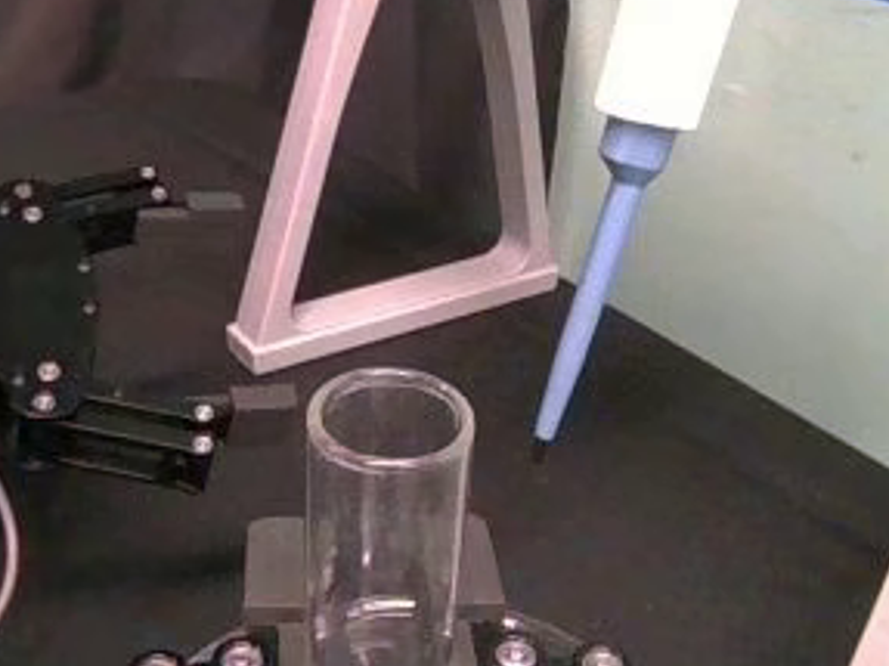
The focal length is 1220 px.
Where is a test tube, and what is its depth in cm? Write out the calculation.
Pixel: (388, 429)
Edge pixels: (311, 587), (456, 587)
Size in pixels = 456 - 311 = 145 px
True size: about 1.6 cm
Distance = focal length * true size / size in pixels = 1220 * 1.6 / 145 = 13.5 cm
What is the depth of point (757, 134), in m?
0.848
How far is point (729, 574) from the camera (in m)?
0.418
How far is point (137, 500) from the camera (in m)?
0.440
